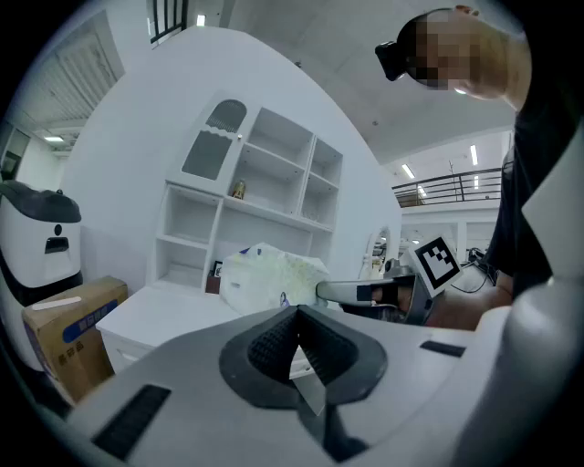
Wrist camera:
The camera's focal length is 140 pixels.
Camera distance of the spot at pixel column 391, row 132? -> 137.1 in.
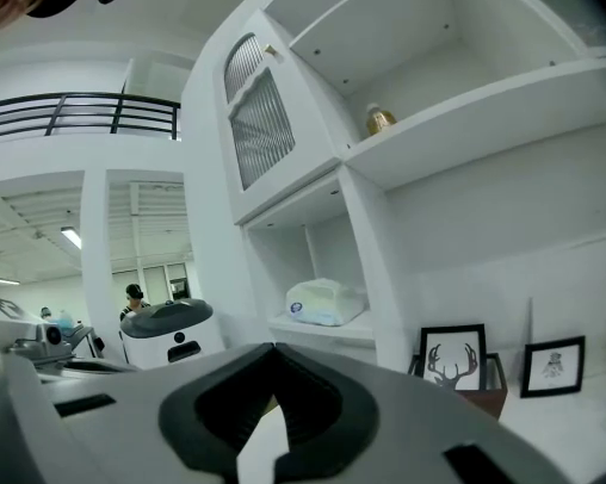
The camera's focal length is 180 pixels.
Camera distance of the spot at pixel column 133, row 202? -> 70.9 in.
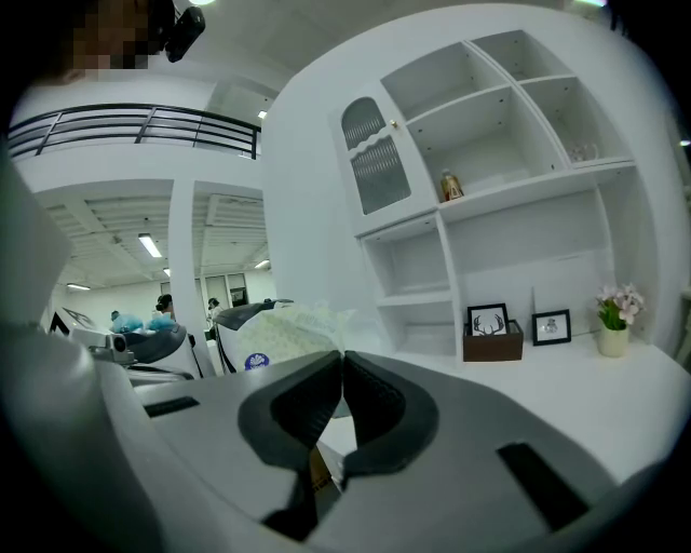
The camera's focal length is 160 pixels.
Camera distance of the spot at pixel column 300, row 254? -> 50.8 in.
